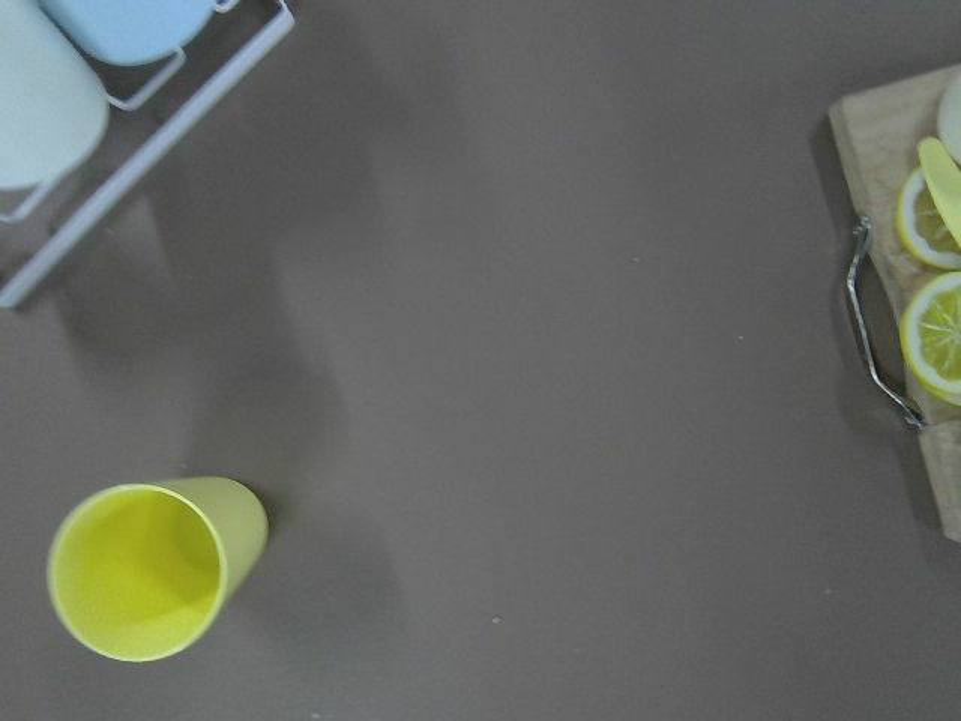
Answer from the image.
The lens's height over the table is 376 millimeters.
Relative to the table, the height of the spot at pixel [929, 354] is 33 millimeters.
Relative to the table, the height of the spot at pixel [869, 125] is 17 millimeters.
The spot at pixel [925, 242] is 21 millimeters above the table.
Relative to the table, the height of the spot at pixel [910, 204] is 21 millimeters.
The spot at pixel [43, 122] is 100 millimeters above the table.
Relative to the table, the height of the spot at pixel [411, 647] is 0 millimeters.
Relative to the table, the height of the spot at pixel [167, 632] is 61 millimeters.
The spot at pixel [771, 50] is 0 millimeters above the table.
